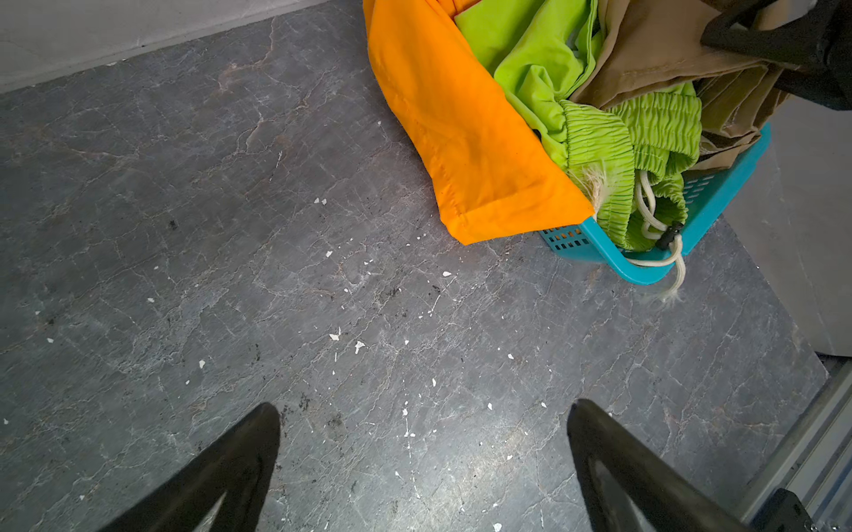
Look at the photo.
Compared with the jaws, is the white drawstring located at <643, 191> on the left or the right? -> right
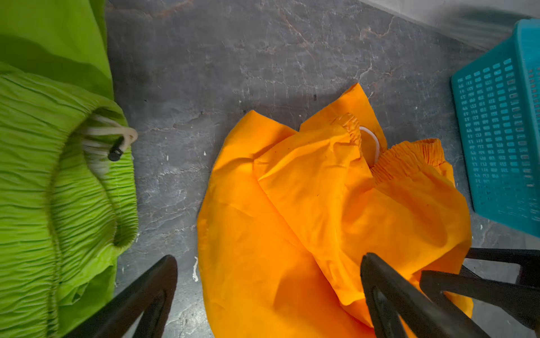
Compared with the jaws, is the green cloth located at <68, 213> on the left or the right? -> left
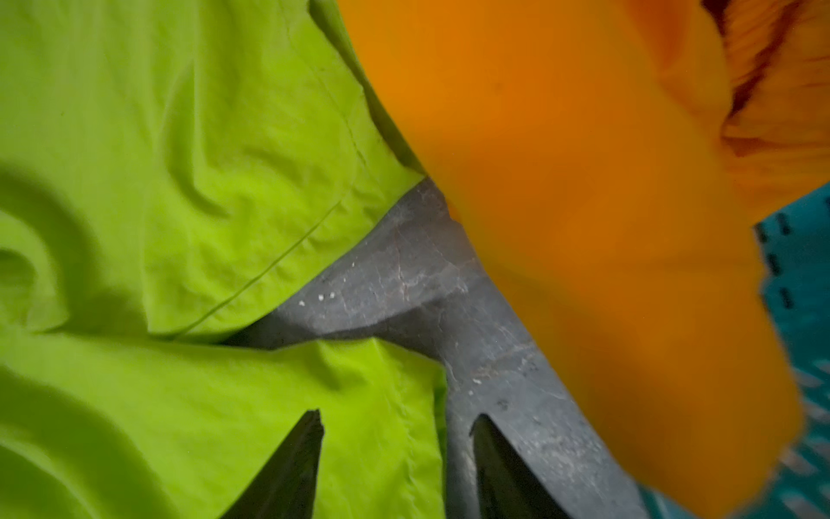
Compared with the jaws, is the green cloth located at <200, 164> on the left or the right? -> left
